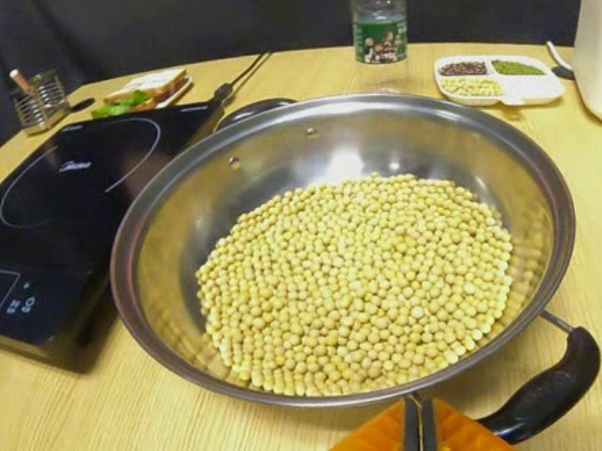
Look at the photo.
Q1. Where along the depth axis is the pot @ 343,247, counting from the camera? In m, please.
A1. 0.283

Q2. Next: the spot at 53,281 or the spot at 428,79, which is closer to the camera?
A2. spot at 53,281

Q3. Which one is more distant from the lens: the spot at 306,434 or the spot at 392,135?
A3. spot at 392,135

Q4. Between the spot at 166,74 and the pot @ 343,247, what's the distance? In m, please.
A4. 0.505

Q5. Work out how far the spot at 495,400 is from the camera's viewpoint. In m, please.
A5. 0.186

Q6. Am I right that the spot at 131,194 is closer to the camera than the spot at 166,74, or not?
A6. Yes

